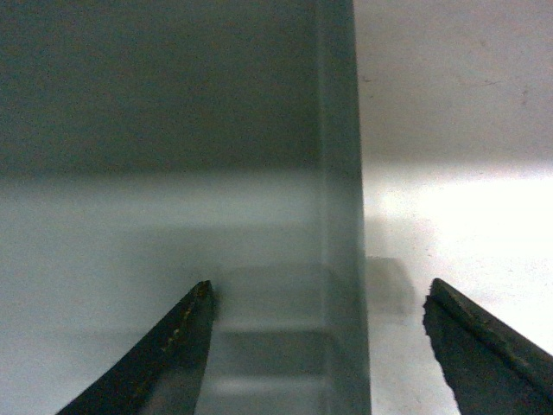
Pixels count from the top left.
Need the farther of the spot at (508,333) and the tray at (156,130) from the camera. tray at (156,130)
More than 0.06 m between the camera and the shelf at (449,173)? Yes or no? Yes
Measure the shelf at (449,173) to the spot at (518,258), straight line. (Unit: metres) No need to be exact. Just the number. 0.03
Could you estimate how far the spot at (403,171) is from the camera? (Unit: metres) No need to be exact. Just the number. 0.11
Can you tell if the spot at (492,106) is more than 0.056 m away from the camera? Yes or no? Yes
